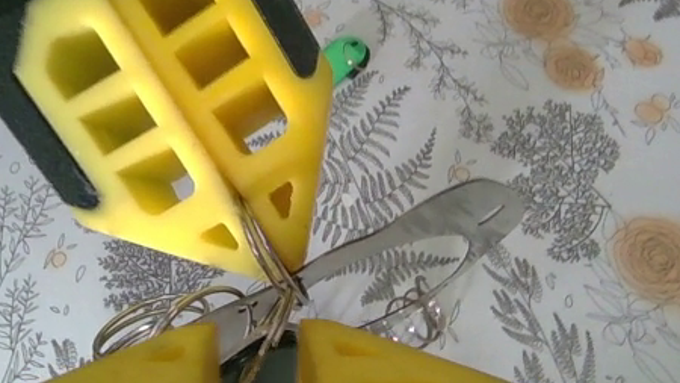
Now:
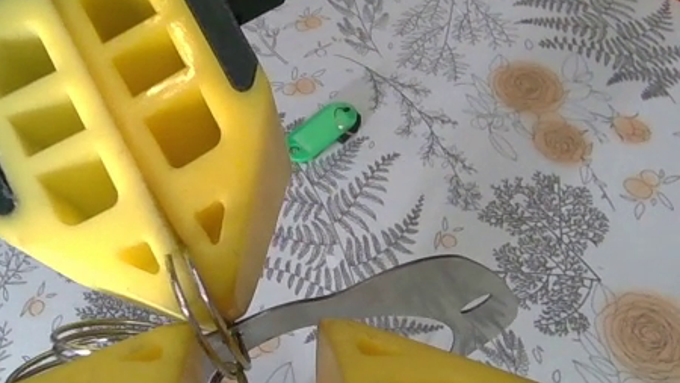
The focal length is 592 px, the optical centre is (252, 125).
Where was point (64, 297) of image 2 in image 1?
[84, 247]
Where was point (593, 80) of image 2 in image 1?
[604, 2]
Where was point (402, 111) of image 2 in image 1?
[411, 42]
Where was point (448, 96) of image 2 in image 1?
[457, 24]
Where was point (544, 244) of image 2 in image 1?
[556, 173]
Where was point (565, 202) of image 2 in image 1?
[577, 130]
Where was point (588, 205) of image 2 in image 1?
[599, 132]
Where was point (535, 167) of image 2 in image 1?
[546, 95]
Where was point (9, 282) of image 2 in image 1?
[28, 235]
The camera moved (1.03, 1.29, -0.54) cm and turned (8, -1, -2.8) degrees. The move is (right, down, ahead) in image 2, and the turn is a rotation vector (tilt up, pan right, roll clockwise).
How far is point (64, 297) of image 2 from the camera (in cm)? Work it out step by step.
Match in image 1: (84, 247)
Lens distortion: small
With the camera's turn undone = (84, 247) rotated by (-8, 1, 2.8) degrees = (81, 327)
Parallax in y = 327 - 297 = 30 px
Pixels from centre = 327 - 125 = 202 px
Depth = (focal length * move down - pixels from centre * move ahead) / parallax = (592 * 1.29 - 202 * (-0.54)) / 30 = (763.68 - (-109.08)) / 30 = 872.76 / 30 = 29.1 cm
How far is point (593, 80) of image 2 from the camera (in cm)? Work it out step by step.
Match in image 1: (604, 2)
Lens distortion: small
With the camera's turn undone = (604, 2) rotated by (-8, 1, 2.8) degrees = (616, 103)
Parallax in x = 616 - 593 = 23 px
Pixels from centre = 616 - 252 = 364 px
Depth = (focal length * move right - pixels from centre * move ahead) / parallax = (592 * 1.03 - 364 * (-0.54)) / 23 = (609.76 - (-196.56)) / 23 = 806.32 / 23 = 35.1 cm
